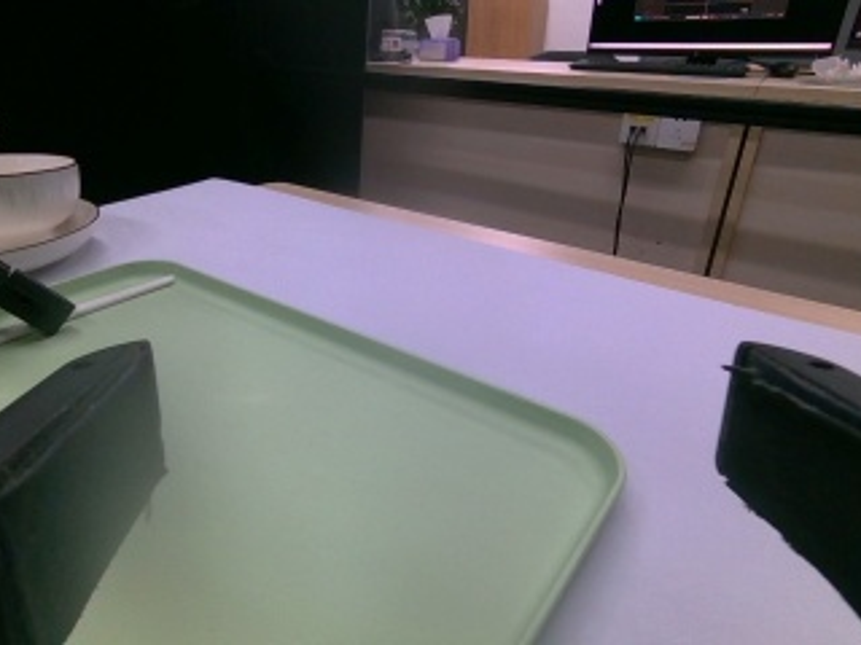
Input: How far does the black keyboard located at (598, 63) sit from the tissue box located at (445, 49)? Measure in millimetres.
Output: approximately 495 mm
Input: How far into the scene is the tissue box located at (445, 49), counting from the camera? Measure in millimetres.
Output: approximately 1895 mm
